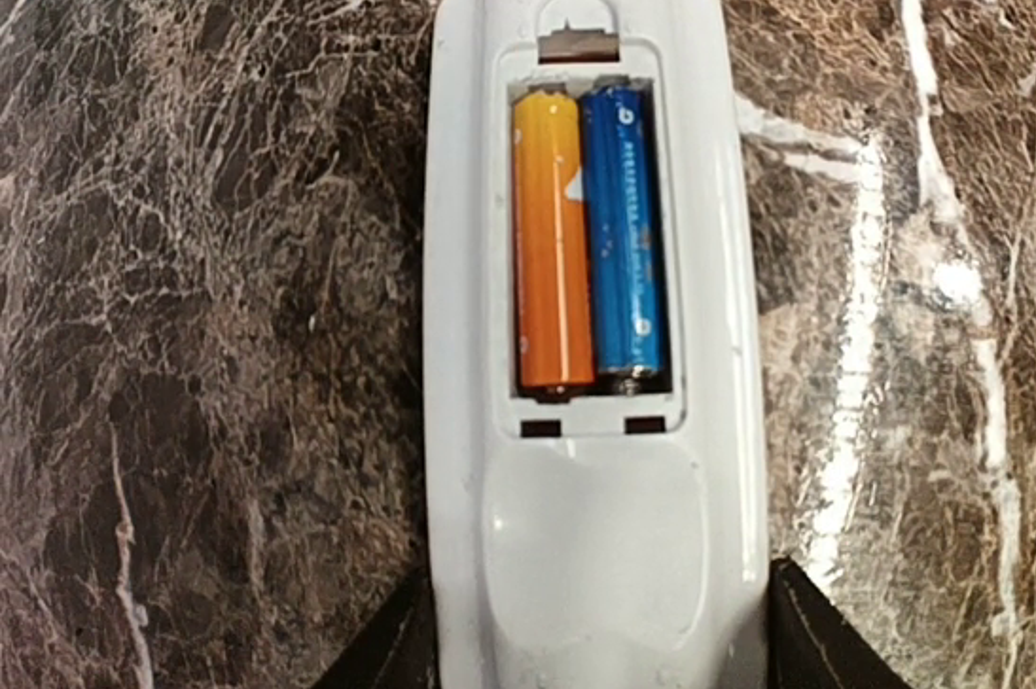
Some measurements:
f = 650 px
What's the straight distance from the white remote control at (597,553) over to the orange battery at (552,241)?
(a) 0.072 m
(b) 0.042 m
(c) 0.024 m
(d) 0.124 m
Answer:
b
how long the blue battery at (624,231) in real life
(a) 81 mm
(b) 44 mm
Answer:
b
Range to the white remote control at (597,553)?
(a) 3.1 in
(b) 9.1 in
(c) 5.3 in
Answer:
a
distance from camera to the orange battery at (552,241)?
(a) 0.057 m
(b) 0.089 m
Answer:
b
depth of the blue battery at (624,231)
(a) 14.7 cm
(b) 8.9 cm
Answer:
b
